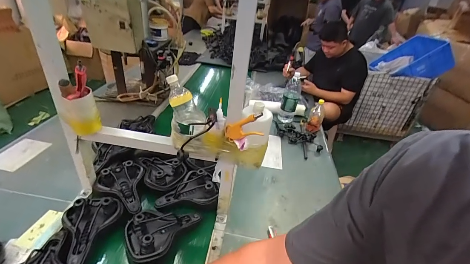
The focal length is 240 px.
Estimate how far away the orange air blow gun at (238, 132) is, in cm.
70.0
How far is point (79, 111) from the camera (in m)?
0.74
